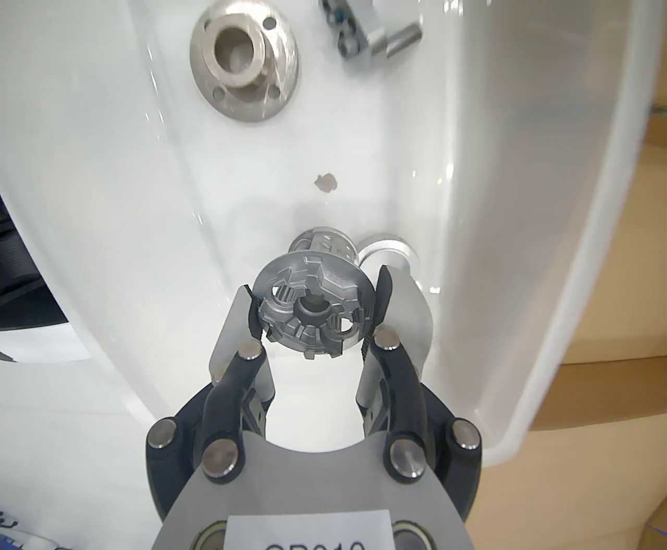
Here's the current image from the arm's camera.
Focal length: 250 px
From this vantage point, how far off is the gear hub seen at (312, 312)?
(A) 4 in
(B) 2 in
(A)
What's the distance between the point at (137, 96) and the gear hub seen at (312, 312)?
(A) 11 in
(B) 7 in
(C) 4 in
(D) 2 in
(B)
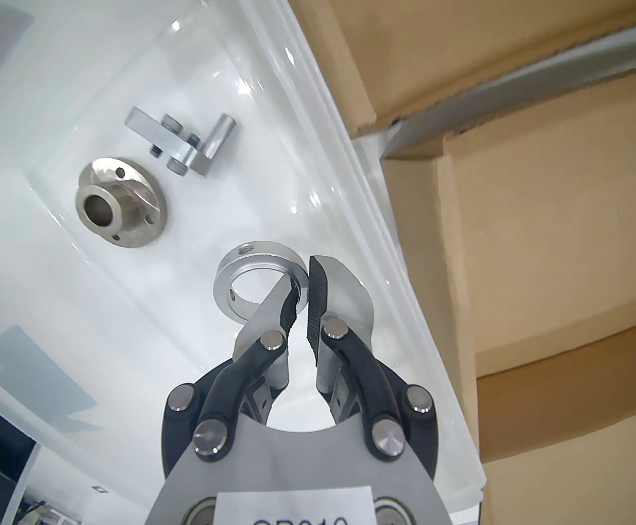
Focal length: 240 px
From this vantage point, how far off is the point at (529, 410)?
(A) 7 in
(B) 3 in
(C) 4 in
(A)
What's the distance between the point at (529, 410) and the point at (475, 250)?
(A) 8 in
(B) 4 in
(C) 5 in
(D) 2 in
(C)
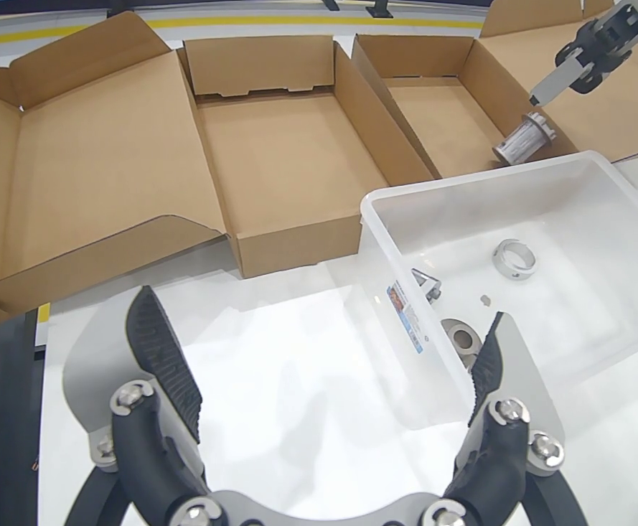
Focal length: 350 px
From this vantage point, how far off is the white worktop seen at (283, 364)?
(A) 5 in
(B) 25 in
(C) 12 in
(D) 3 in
(C)
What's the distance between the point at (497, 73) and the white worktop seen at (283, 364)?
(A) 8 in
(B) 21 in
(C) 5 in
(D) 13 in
(B)
